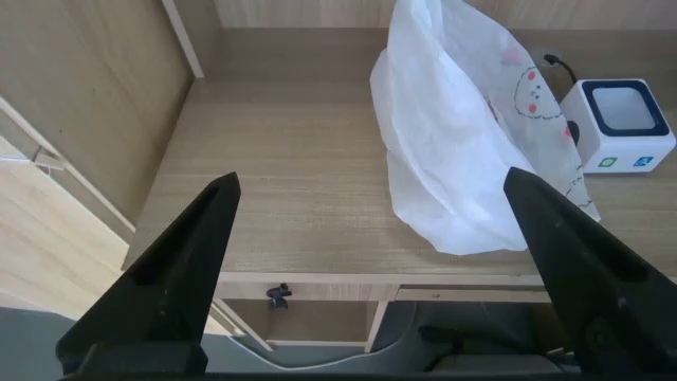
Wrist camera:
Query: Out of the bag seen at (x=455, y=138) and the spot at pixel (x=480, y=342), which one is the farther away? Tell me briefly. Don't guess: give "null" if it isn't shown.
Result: The spot at pixel (x=480, y=342) is more distant.
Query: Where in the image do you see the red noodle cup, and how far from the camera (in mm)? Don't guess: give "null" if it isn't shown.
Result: null
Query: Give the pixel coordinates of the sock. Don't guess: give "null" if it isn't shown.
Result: null
